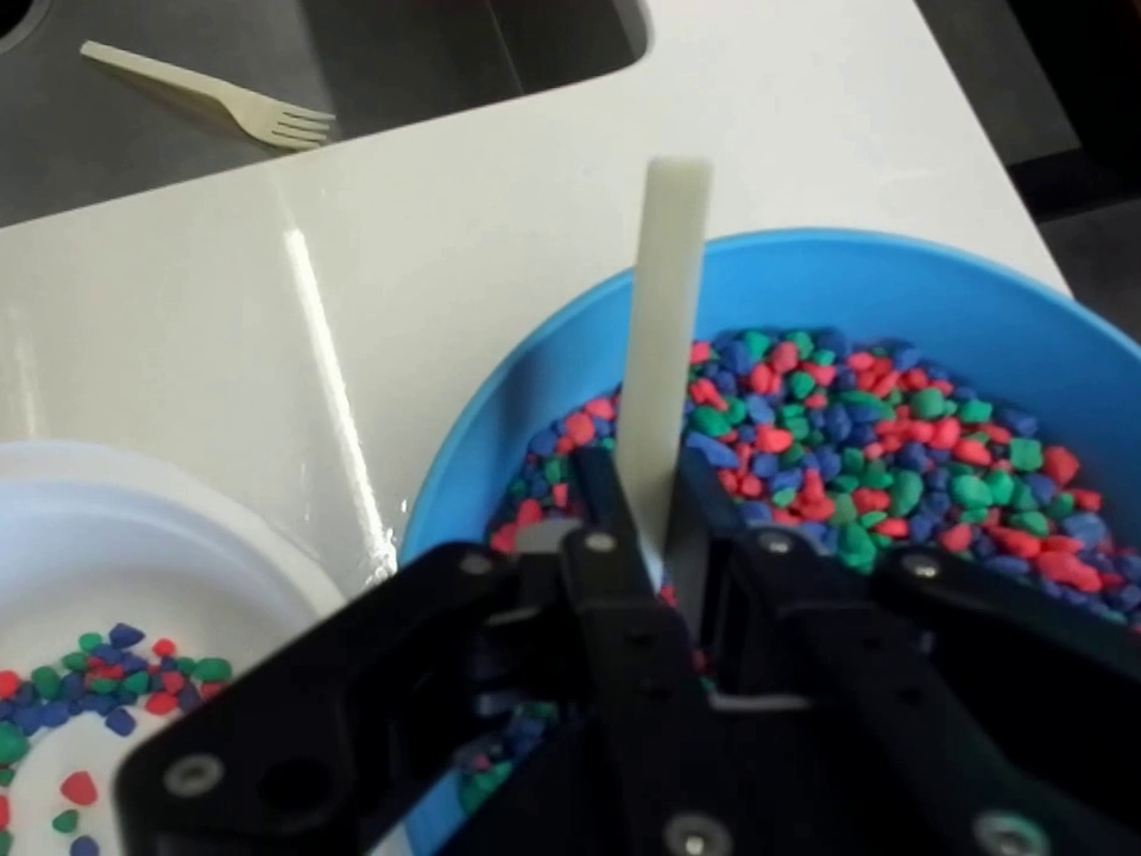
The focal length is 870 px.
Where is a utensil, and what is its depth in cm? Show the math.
Position in the image: (666, 308)
Edges: (627, 352), (688, 359)
Size in the image = sqrt((688 - 627)^2 + (359 - 352)^2) = 61 px
True size: about 1.1 cm
Distance from the camera = focal length * true size / size in the image = 870 * 1.1 / 61 = 15.7 cm
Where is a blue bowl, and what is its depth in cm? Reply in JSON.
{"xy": [899, 269], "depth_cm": 18.7}
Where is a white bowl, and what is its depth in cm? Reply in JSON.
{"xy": [68, 471], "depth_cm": 18.1}
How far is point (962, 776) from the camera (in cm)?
7.5
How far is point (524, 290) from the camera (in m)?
0.253
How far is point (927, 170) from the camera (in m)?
0.265
